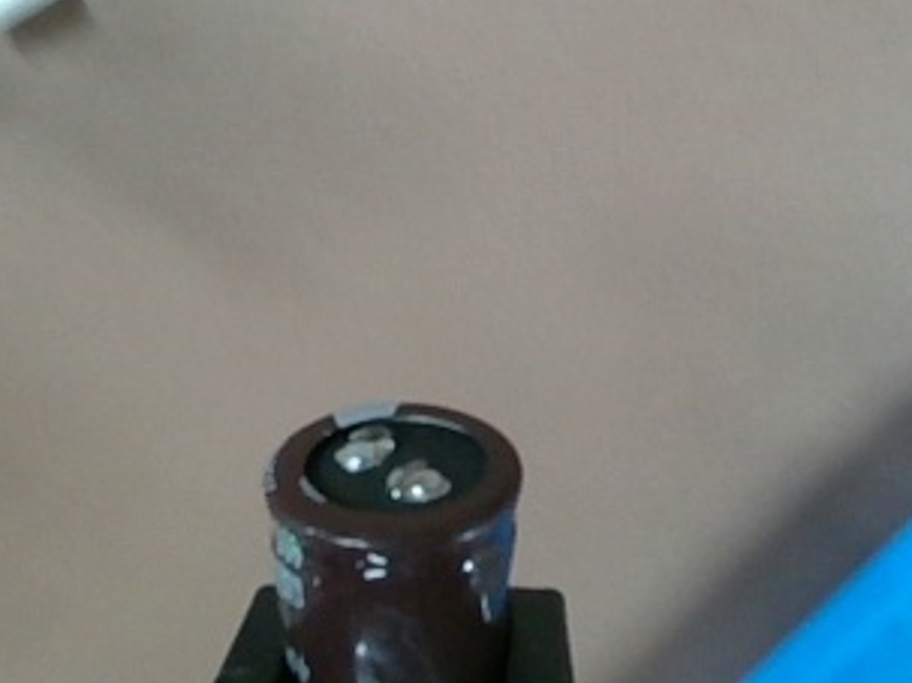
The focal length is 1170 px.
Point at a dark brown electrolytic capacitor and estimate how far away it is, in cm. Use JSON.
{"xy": [392, 500], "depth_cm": 13.5}
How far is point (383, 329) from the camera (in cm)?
33.1
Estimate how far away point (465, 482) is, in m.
0.138
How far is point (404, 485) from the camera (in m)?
0.136
